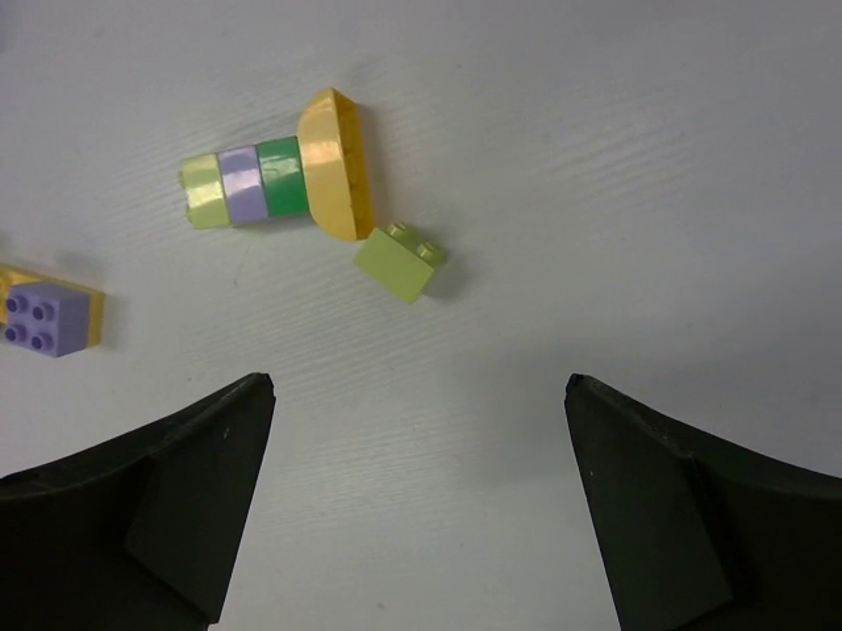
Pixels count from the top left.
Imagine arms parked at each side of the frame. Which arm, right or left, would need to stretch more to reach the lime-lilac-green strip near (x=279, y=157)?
right

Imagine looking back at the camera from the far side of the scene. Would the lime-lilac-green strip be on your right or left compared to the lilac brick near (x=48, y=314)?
left

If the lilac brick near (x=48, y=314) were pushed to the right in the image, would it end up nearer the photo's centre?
yes

